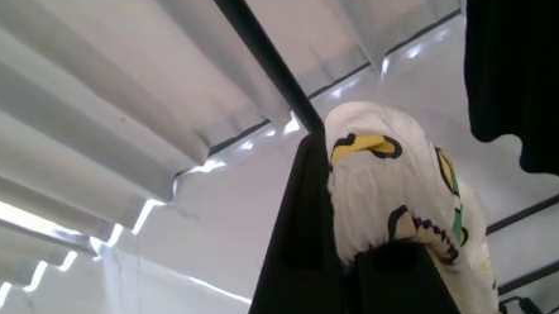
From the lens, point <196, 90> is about one hundred forty centimetres away.
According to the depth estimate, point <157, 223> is one hundred sixty-two centimetres from the camera.
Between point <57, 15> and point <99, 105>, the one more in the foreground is point <57, 15>.
